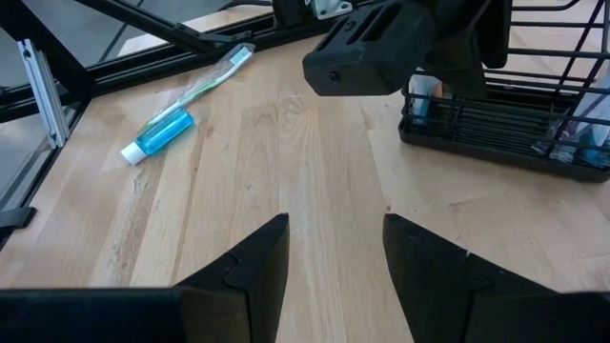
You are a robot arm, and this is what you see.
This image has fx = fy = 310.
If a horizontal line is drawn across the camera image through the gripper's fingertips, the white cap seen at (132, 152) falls above it.
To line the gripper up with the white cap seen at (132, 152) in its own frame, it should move 0.217 m to the left and 0.049 m down.
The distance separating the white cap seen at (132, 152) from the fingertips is 0.335 m.
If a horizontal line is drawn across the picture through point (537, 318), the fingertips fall above it.
